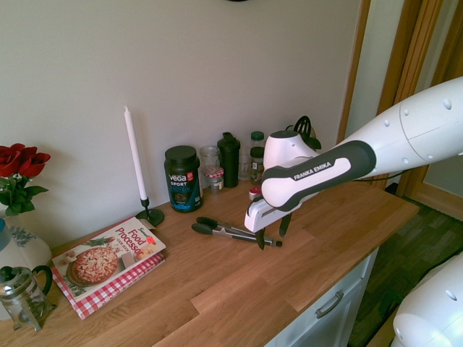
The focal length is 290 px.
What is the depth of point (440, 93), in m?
0.402
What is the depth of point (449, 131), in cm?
39.7
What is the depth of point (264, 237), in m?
0.813
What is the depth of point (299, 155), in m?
0.662
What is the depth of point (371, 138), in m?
0.467
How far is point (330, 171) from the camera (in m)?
0.506
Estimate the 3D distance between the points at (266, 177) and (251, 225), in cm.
18.6
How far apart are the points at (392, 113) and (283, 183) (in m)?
0.224
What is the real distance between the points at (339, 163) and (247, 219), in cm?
33.0
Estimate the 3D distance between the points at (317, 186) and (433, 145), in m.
0.186
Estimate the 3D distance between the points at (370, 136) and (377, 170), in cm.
5.7
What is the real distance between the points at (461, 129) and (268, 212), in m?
0.464
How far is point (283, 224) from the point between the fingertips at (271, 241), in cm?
6.1
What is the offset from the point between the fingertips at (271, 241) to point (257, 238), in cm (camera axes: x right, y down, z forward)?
-4.5, -1.8, -4.3
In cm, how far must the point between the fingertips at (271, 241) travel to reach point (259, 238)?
6.6
